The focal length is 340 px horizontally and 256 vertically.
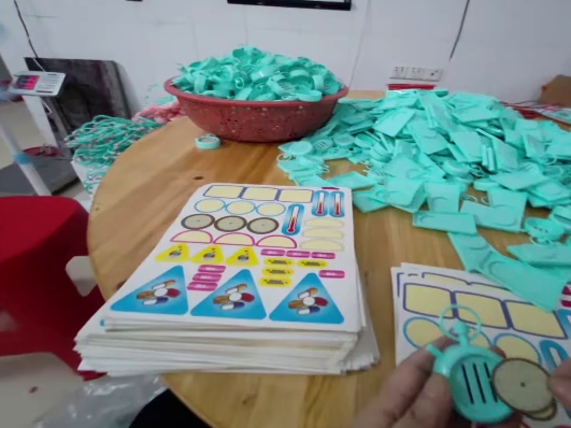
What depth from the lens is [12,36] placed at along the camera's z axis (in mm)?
1519

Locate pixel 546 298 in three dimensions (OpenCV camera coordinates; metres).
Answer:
(0.268, 0.113, 0.340)

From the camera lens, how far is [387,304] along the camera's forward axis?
364 millimetres

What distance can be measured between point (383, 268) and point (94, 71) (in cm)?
192.8

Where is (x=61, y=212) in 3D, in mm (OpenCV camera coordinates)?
(-510, -20, 884)

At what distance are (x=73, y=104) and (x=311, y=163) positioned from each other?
5.764 ft

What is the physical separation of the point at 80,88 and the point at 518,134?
1.957 m

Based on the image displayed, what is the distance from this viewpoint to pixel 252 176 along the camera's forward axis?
589 mm

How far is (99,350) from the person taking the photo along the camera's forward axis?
320mm

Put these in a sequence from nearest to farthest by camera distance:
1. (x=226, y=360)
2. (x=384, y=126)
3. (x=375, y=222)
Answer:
(x=226, y=360) < (x=375, y=222) < (x=384, y=126)

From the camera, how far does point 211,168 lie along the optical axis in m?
0.611

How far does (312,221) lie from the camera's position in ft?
1.412

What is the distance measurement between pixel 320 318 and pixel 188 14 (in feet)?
5.828

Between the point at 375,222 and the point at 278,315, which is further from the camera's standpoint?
the point at 375,222

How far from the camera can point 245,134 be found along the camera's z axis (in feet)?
2.159

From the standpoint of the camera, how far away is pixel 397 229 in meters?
0.454

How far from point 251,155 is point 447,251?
421 millimetres

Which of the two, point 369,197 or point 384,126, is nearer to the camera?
point 369,197

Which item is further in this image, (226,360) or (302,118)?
(302,118)

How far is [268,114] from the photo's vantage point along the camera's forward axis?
60.2cm

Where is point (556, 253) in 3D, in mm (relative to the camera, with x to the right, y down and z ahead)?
(333, 64, 391)

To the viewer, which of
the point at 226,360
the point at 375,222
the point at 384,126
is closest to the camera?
the point at 226,360

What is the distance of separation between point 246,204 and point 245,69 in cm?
38.7
